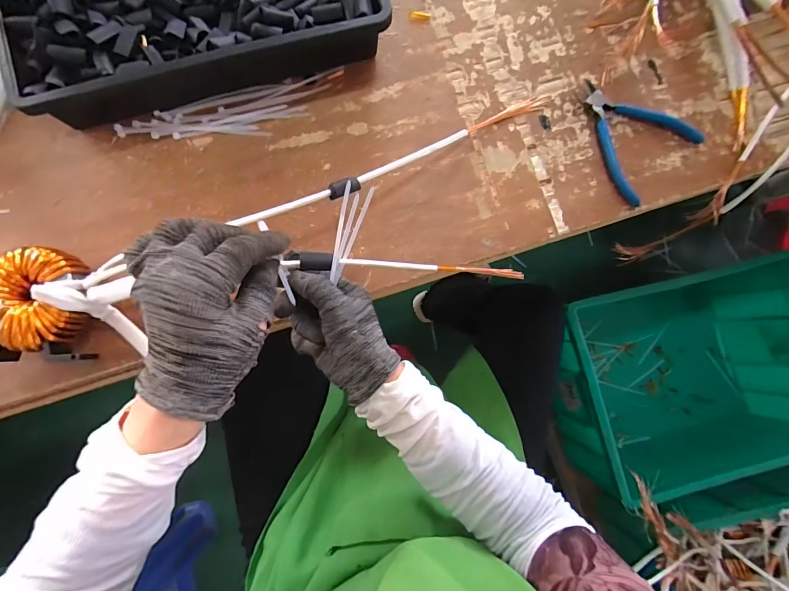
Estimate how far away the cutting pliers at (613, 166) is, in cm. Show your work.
Edges: (585, 79), (639, 206)
Real size parallel to the image plane ≈ 15.9 cm
Apparent size = √((639 - 585)² + (206 - 79)²) = 138 px
Focal length ≈ 370 px
Depth = focal length · real size / apparent size = 370 · 15.9 / 138 = 42.6 cm
